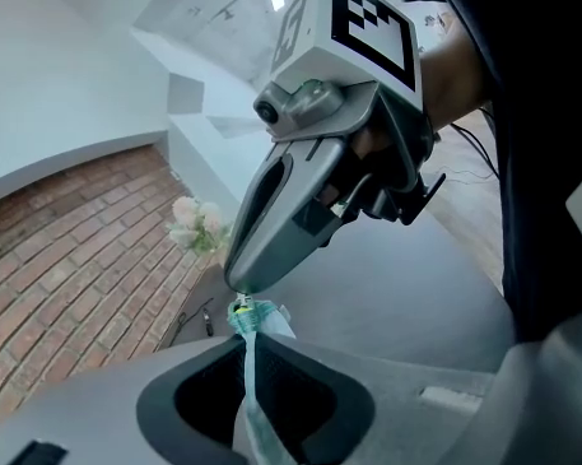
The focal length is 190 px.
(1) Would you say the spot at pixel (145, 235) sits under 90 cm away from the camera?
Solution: yes
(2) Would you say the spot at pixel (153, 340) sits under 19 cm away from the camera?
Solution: no
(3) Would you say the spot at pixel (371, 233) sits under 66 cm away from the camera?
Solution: yes
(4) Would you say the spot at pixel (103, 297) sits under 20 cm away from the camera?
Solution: no
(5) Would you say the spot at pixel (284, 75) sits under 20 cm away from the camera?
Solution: yes
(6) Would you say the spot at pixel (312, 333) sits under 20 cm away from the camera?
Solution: no
